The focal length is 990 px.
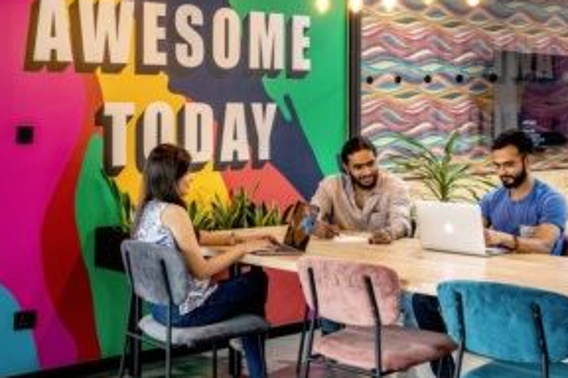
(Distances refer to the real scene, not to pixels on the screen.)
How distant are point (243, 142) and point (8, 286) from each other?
188 centimetres

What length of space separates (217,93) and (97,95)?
0.93 metres

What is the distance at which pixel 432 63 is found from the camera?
6.88 m

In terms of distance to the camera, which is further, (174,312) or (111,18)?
(111,18)

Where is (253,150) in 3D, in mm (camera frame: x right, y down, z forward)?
(-203, -252, 6431)

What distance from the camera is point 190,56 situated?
19.6 ft

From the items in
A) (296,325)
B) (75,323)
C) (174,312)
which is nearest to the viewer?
(174,312)

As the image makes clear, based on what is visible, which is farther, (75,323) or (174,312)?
(75,323)

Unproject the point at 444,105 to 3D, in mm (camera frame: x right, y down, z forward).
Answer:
(1077, -575, 6842)

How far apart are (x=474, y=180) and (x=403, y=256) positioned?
2285 millimetres

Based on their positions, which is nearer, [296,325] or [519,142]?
[519,142]

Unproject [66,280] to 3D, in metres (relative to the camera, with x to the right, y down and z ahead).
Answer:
(-1.21, 0.51, 5.41)

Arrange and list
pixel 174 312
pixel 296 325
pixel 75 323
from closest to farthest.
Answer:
pixel 174 312
pixel 75 323
pixel 296 325

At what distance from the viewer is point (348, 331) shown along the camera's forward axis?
449 cm

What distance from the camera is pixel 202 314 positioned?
4604mm

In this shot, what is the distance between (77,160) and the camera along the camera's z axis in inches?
213

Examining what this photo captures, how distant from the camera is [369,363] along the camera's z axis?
13.5ft

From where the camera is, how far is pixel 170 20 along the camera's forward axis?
5844 millimetres

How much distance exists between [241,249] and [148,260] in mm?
482

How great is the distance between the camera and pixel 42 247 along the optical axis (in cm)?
529

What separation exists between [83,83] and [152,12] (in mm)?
657

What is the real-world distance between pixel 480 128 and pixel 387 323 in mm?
2910

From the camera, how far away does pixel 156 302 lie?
4528 millimetres
